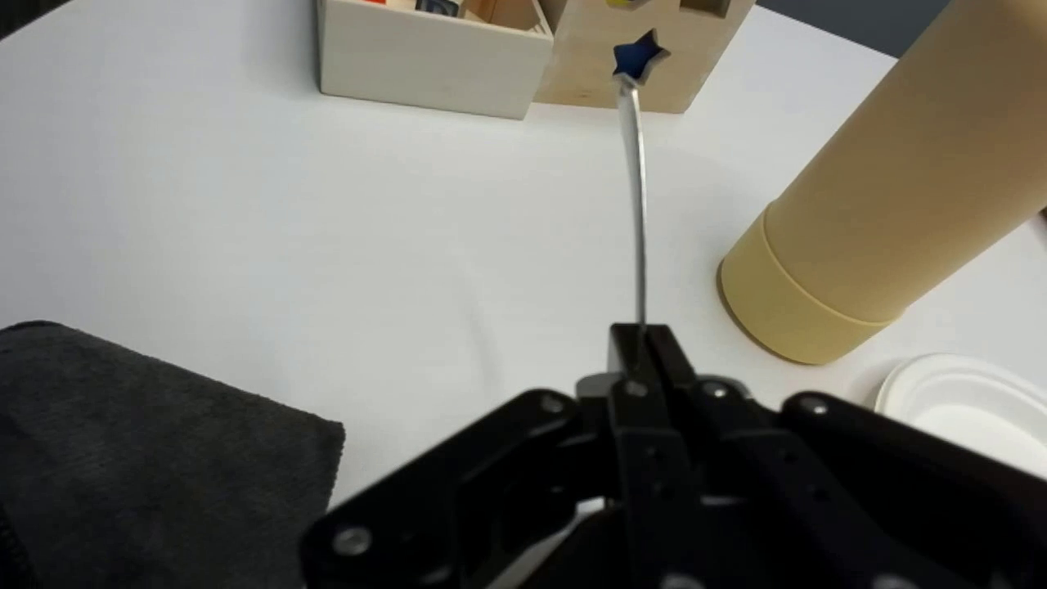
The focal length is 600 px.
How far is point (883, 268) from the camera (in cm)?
29.3
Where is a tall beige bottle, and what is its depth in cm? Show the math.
Location: (918, 186)
Opposite edges: (846, 121), (986, 246)
Span in the image = sqrt((986 - 846)^2 + (246 - 121)^2) = 188 px
Actual span: about 8.5 cm
Distance from the camera = focal length * actual span / span in the image = 600 * 8.5 / 188 = 27.1 cm
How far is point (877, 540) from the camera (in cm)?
7.7
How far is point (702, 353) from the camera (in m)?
0.34
